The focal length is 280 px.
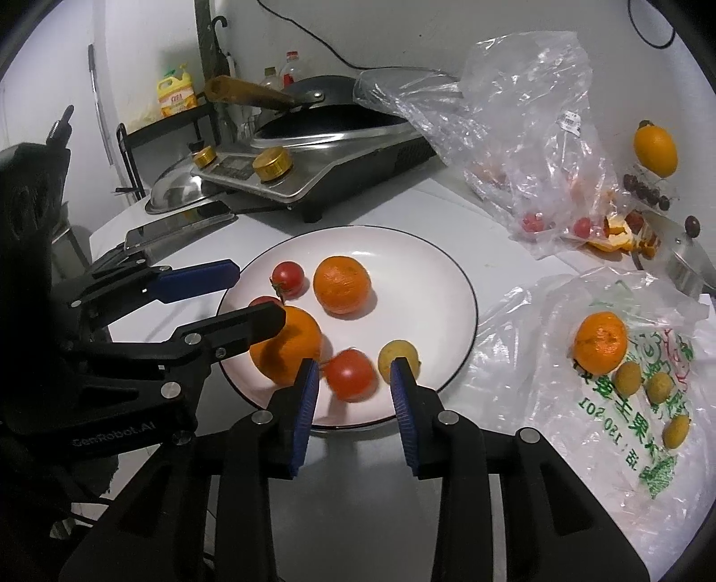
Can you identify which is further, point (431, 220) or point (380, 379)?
point (431, 220)

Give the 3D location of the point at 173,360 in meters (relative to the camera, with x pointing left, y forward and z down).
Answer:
(0.064, 0.080, 0.024)

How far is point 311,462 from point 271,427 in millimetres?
79

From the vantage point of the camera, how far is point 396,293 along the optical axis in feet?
0.69

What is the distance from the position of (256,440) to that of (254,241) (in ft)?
0.90

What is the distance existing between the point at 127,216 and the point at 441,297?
703mm

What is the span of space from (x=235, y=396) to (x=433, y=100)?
469mm

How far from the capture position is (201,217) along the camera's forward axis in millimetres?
328

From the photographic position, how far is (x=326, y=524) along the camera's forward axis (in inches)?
4.05

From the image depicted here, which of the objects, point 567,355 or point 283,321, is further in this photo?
point 567,355

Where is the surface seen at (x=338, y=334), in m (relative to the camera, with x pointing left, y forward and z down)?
(0.010, 0.188, 0.029)

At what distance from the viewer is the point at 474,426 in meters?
0.07

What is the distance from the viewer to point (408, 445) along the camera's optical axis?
0.08 m

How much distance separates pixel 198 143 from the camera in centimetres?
48.7

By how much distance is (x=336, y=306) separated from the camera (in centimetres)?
18.2

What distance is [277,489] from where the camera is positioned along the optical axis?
11.8 centimetres

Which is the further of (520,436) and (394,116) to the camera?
(394,116)

